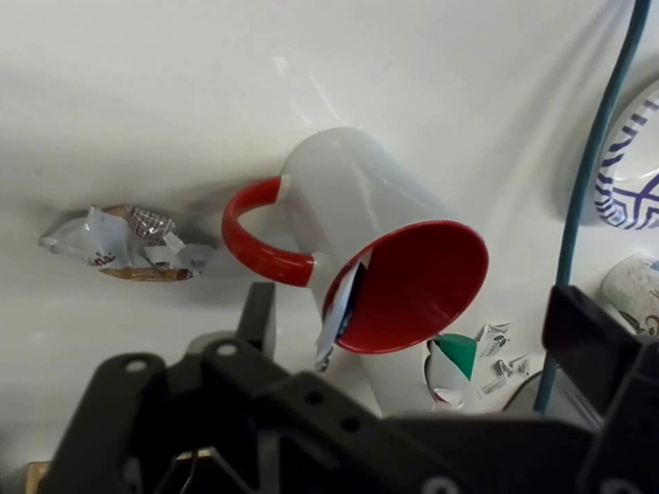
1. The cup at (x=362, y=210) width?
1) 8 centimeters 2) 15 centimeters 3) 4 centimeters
1
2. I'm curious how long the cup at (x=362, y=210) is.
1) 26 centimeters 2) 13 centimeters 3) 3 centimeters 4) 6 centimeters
2
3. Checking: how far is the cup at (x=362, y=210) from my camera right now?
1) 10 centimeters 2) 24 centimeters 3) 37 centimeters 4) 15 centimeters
2
